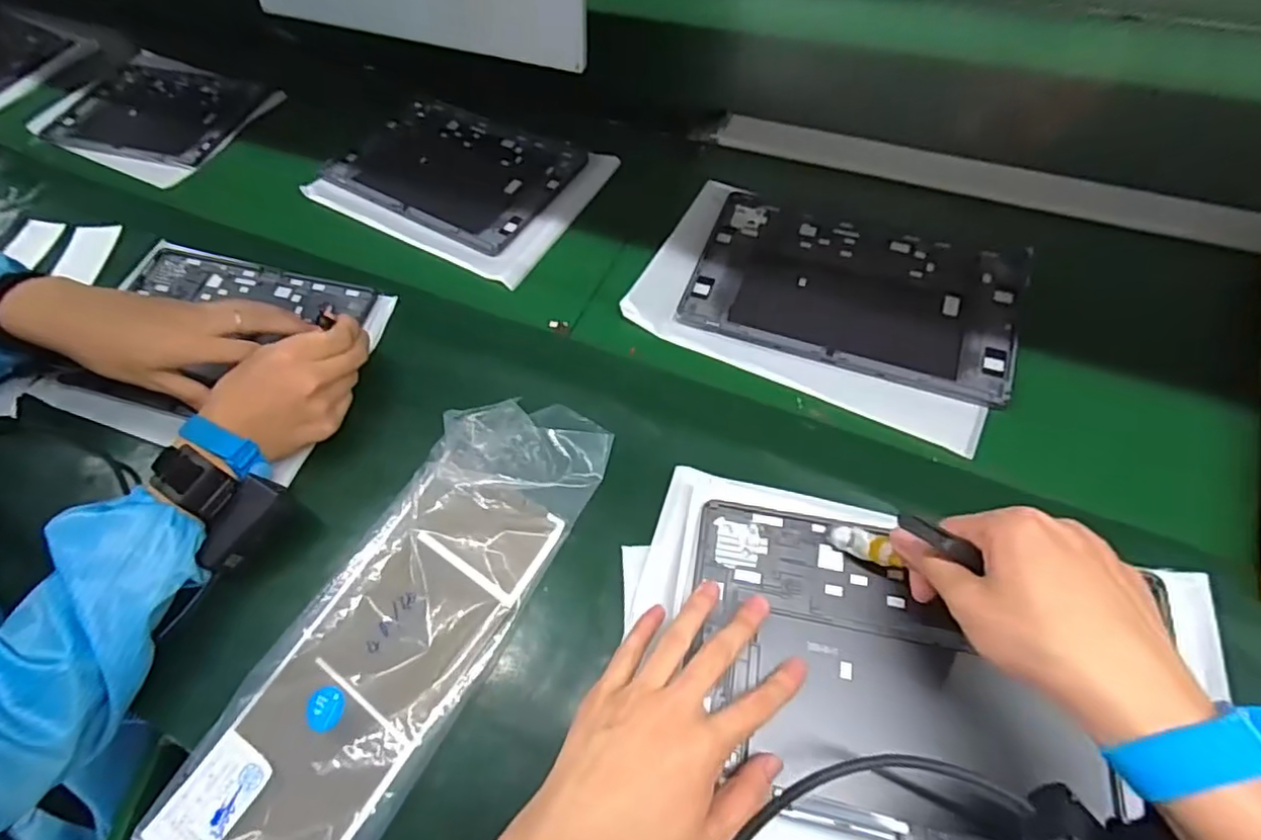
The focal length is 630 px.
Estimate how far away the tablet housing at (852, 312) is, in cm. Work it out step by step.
Opposite edges: (696, 265), (1017, 330)
Real size ≈ 28.1 cm
Apparent size = √((1017 − 696)² + (330 − 265)²) = 328 px
Distance from the camera = focal length × real size ÷ apparent size = 630 × 28.1 ÷ 328 = 54.0 cm
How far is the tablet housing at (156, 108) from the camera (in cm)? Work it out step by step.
Opposite edges: (40, 136), (274, 90)
Real size ≈ 29.4 cm
Apparent size = √((274 − 40)² + (136 − 90)²) = 238 px
Distance from the camera = focal length × real size ÷ apparent size = 630 × 29.4 ÷ 238 = 77.8 cm
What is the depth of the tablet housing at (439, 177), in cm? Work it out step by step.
Opposite edges: (321, 177), (587, 153)
Real size ≈ 28.5 cm
Apparent size = √((587 − 321)² + (177 − 153)²) = 267 px
Distance from the camera = focal length × real size ÷ apparent size = 630 × 28.5 ÷ 267 = 67.2 cm
